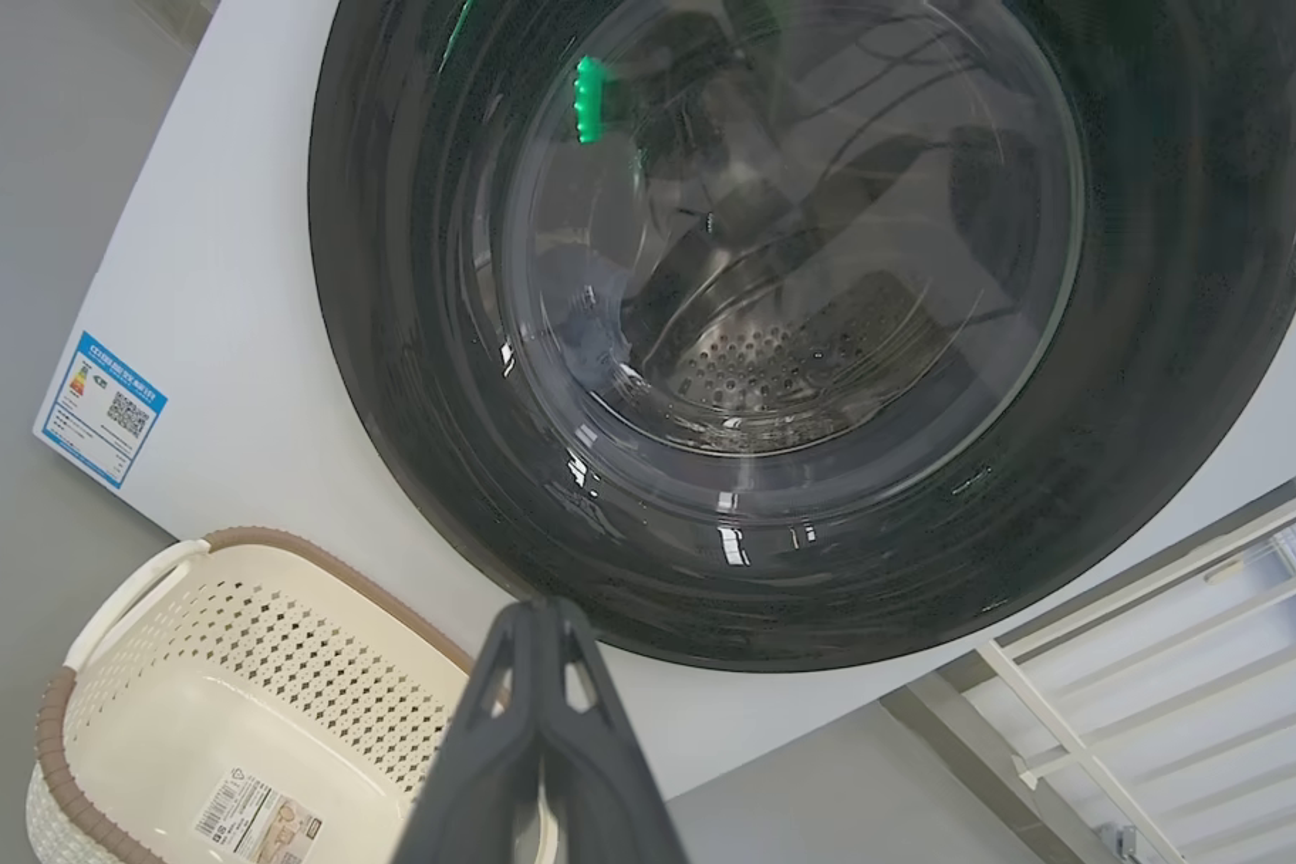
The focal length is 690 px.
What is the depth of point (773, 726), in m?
0.514
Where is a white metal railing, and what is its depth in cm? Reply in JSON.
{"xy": [1244, 684], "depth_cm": 119.9}
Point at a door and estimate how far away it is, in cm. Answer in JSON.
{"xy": [390, 354], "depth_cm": 37.7}
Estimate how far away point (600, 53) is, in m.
0.323
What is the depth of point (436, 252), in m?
0.358
